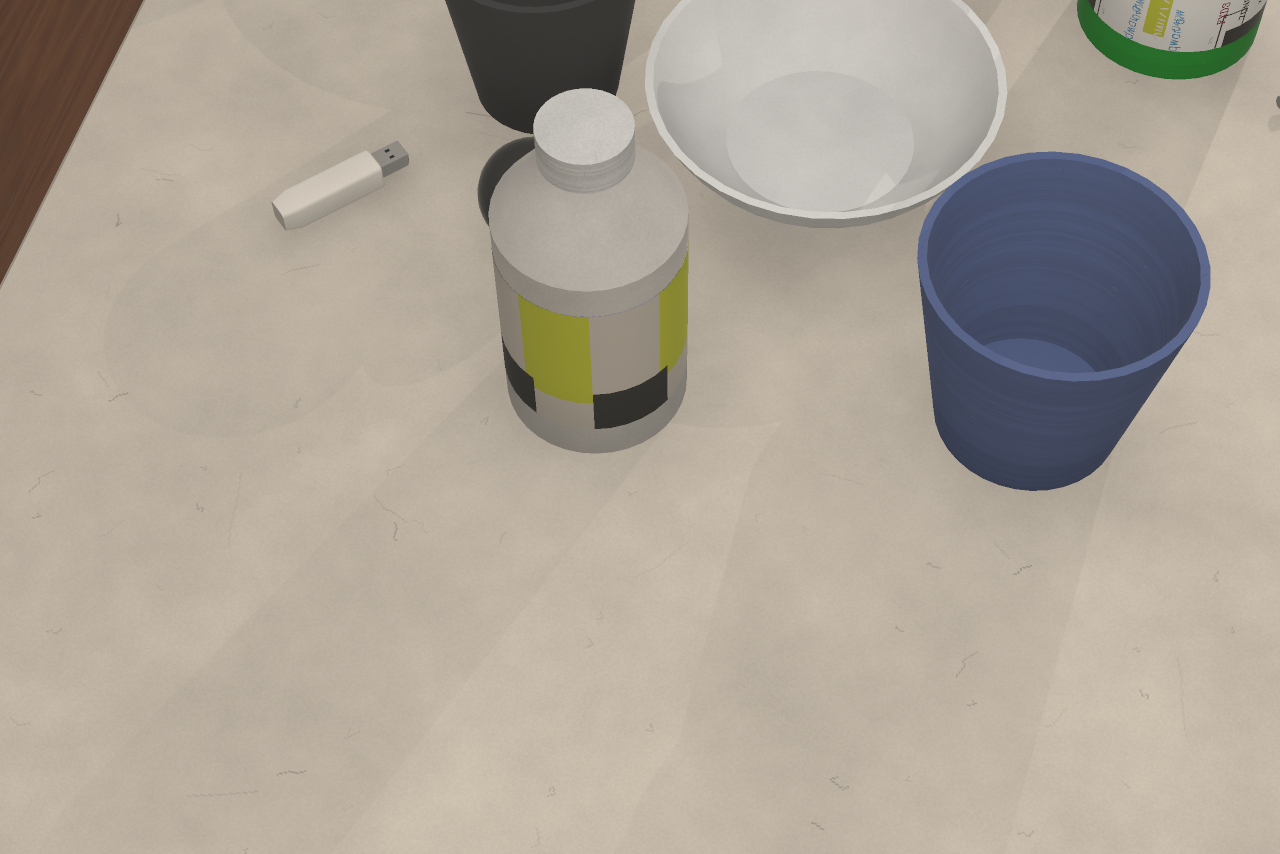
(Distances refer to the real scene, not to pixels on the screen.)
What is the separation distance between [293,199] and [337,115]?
0.05 m

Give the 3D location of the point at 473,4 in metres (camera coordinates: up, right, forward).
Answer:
(0.146, -0.058, 0.731)

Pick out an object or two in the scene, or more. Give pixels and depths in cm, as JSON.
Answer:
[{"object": "bowl", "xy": [826, 102], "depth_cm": 79.6}, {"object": "cup", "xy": [1052, 304], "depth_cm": 72.1}]

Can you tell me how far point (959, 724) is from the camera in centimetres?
65.8

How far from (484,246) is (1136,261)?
0.758 ft

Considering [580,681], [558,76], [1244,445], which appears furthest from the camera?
[558,76]

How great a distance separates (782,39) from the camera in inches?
31.61

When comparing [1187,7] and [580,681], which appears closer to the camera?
[580,681]

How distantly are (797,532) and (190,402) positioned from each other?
21.3 centimetres

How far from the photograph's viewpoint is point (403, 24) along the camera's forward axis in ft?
2.71

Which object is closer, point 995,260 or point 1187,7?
point 995,260

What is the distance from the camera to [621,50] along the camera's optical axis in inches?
30.58

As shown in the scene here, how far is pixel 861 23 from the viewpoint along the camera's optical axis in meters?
0.80

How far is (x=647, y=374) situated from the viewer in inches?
27.01

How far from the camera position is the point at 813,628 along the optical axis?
0.68 m

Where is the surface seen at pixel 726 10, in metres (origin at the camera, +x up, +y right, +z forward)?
(0.156, 0.032, 0.792)

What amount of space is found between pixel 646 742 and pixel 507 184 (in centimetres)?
17.8

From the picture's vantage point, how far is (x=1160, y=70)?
0.80 m
